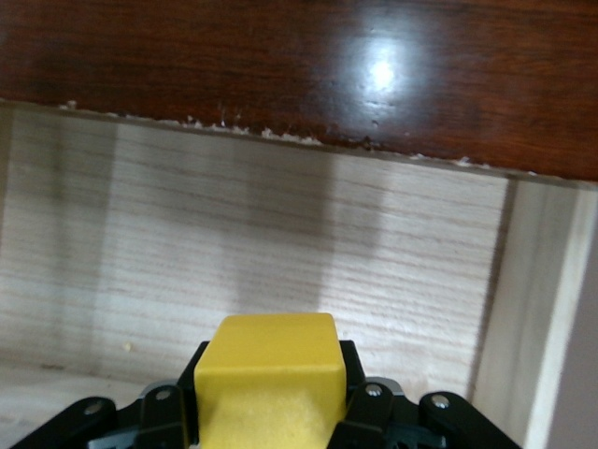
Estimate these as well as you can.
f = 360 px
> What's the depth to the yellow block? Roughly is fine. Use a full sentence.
In camera coordinates, the yellow block has a depth of 12 centimeters.
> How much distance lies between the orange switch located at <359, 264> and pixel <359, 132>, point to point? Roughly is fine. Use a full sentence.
I can't find the orange switch in this picture.
